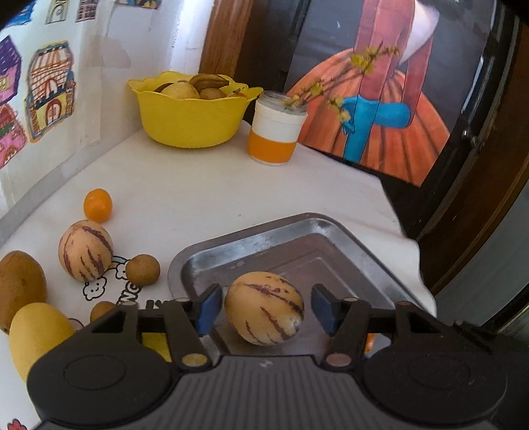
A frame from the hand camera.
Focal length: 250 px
For the table at 205,198 versus the orange-and-white cup at 276,132, the deeper object is the orange-and-white cup.
The depth of the small brown round fruit at 142,270 is 17 cm.
The direct distance between the small orange fruit at 98,205 and the metal tray at 298,232 works out to 21 cm.
The real-world width of the striped melon at 264,308 is close to 4 cm.
A grasp on the orange-and-white cup at 276,132 requires a jaw opening of about 7 cm.
